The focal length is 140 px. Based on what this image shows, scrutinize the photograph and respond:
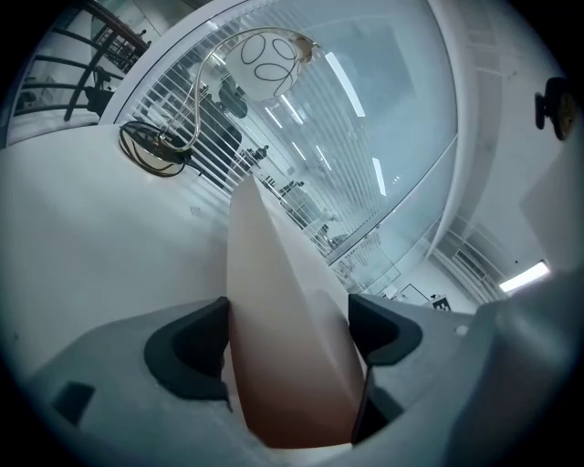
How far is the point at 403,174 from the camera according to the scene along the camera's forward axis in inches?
24.62

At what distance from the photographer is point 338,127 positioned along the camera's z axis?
40.6cm

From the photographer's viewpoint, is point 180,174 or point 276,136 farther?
point 276,136

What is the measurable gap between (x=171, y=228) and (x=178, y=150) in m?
0.164

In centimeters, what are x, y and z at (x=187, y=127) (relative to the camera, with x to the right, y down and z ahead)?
(-26.8, -26.3, 25.0)

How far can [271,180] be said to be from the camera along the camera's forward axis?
44.2 centimetres

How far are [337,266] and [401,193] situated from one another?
615 mm

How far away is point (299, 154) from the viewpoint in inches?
16.83

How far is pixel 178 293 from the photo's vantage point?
0.106 meters

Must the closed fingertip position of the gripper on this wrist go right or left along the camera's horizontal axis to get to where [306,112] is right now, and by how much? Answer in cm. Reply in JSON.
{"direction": "right", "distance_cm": 3.3}

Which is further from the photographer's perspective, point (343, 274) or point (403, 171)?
point (343, 274)

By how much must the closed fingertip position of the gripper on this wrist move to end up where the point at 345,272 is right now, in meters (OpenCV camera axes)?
(0.376, 0.253, 0.840)

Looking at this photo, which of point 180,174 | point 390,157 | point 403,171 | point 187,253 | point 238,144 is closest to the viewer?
point 187,253

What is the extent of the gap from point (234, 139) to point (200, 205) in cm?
21.9

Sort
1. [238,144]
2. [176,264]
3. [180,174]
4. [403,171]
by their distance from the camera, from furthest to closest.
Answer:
1. [403,171]
2. [238,144]
3. [180,174]
4. [176,264]

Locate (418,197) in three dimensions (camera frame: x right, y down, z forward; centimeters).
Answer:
(90.8, -24.0, 78.2)

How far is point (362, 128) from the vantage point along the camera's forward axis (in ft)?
1.399

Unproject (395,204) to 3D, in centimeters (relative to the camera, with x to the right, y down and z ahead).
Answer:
(63.3, -15.9, 73.0)

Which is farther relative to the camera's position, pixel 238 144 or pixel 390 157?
pixel 390 157

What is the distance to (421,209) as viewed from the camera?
2.977ft

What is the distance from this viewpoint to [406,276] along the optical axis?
8.598 feet

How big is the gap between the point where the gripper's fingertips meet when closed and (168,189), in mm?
261

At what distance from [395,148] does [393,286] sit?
72.17 inches

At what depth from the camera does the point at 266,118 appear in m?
0.326

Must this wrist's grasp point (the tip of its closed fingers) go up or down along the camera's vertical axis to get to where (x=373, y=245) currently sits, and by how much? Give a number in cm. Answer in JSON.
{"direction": "down", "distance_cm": 5.5}

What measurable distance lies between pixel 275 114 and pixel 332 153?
0.803ft

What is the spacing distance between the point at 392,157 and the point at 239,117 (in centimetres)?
68.1
